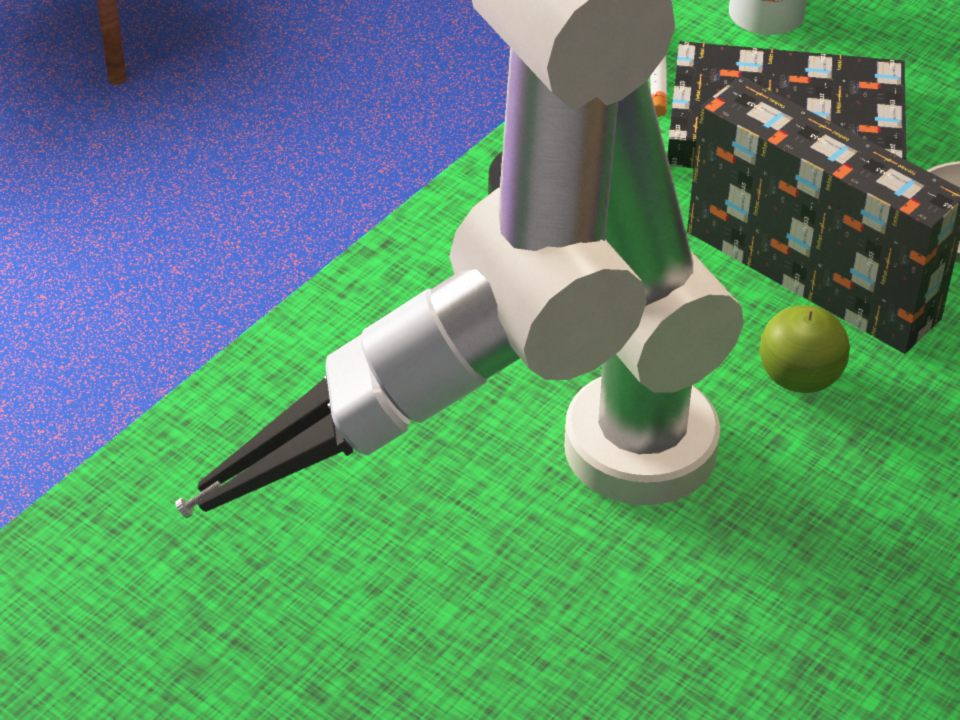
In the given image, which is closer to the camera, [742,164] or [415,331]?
[415,331]

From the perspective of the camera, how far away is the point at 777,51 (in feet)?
6.69

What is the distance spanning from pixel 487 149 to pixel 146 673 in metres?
0.65

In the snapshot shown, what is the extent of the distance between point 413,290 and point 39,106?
1.46 m

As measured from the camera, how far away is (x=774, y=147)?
1769 mm

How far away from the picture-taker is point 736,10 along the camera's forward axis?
211.7 cm

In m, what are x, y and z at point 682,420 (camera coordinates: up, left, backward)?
(-0.047, -0.158, -1.662)

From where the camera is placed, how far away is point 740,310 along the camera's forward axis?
1.57 meters

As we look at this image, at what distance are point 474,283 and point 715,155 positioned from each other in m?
0.48

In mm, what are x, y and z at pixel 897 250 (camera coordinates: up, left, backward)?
(89, -340, -1737)

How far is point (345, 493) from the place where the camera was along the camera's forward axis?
1.68m

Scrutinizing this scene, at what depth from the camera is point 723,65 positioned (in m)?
2.02

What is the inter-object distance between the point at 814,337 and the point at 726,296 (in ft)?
0.63

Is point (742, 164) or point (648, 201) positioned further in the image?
point (742, 164)

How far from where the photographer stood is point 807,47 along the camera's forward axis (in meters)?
2.10

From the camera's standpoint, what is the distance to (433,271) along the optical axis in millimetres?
1866

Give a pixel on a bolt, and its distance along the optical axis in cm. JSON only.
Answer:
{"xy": [187, 506], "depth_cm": 148.5}

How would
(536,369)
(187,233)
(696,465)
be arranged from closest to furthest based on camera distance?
(536,369) → (696,465) → (187,233)
